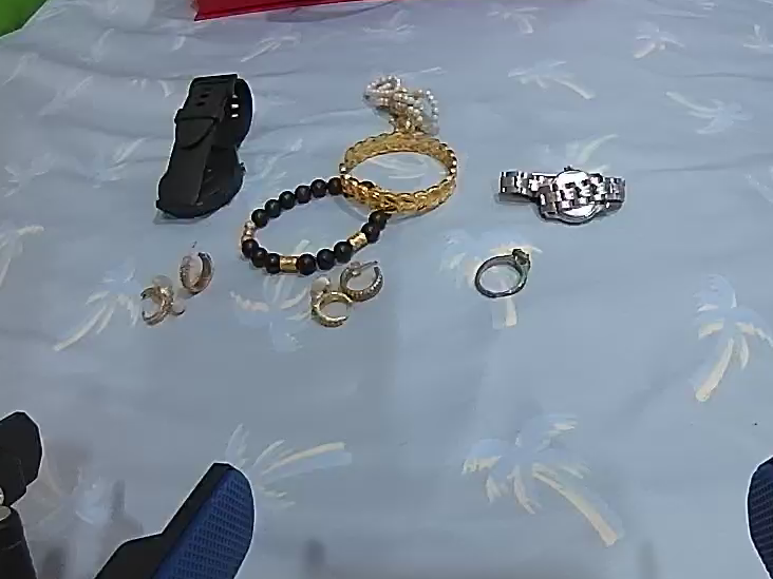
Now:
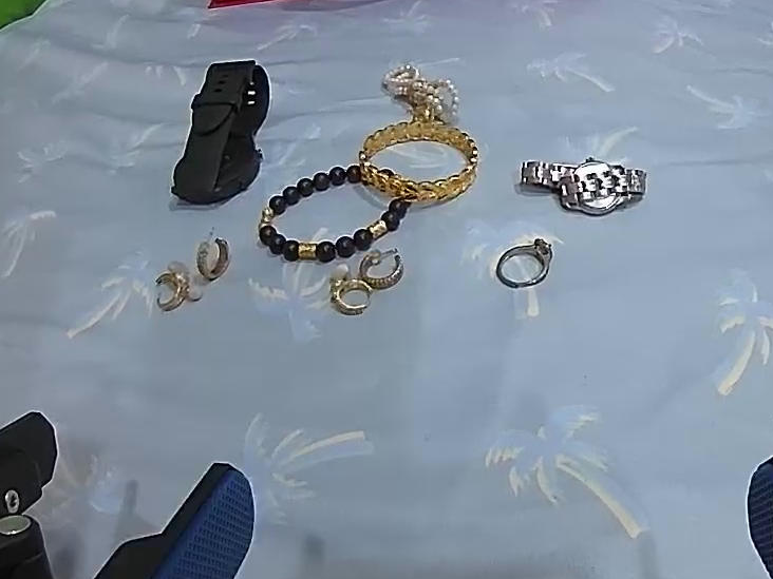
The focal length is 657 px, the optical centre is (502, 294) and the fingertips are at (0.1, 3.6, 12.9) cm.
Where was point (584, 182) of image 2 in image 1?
[563, 191]
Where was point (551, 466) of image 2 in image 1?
[528, 475]
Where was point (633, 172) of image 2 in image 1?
[611, 180]
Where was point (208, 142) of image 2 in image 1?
[191, 156]
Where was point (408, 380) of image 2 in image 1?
[387, 390]
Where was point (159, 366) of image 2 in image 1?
[144, 377]
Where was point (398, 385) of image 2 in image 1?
[377, 395]
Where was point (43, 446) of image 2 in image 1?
[28, 445]
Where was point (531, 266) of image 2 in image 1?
[509, 275]
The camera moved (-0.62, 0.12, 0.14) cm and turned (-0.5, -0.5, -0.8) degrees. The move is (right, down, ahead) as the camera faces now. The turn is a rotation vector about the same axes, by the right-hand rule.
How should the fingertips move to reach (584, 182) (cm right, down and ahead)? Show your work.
Match in image 1: (563, 191)
Lens distortion: small
With the camera's turn undone = (563, 191) rotated by (0.5, 0.5, 0.8) degrees = (570, 186)
Parallax in x = 570 - 584 = -14 px
Pixels from centre = 570 - 502 = 68 px
Depth = (focal length × move right - pixels from centre × move ahead) / parallax = (657 × (-0.62) - 68 × 0.14) / (-14) = (-407.34 - 9.52) / (-14) = -416.86 / (-14) = 29.8 cm
Right of the camera = (x - centre x) × depth / focal length = (584 - 502) × 29.8 / 657 = 3.7 cm
Down from the camera = (y - centre y) × depth / focal length = (182 - 294) × 29.8 / 657 = -5.1 cm
From the fingertips = (right, down, depth) - fingertips = (3.7, -5.1, 29.8) - (0.1, 3.6, 12.9) = (3.6, -8.7, 16.9) cm
Is that point where the fingertips would close? no
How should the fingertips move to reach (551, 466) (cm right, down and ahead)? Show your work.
Match in image 1: (528, 475)
Lens distortion: small
With the camera's turn undone = (528, 475) rotated by (0.5, 0.5, 0.8) degrees = (531, 469)
Parallax in x = 531 - 551 = -20 px
Pixels from centre = 531 - 502 = 29 px
Depth = (focal length × move right - pixels from centre × move ahead) / parallax = (657 × (-0.62) - 29 × 0.14) / (-20) = (-407.34 - 4.06) / (-20) = -411.4 / (-20) = 20.6 cm
Right of the camera = (x - centre x) × depth / focal length = (551 - 502) × 20.6 / 657 = 1.5 cm
Down from the camera = (y - centre y) × depth / focal length = (466 - 294) × 20.6 / 657 = 5.4 cm
From the fingertips = (right, down, depth) - fingertips = (1.5, 5.4, 20.6) - (0.1, 3.6, 12.9) = (1.4, 1.8, 7.7) cm
Is that point where the fingertips would close? no
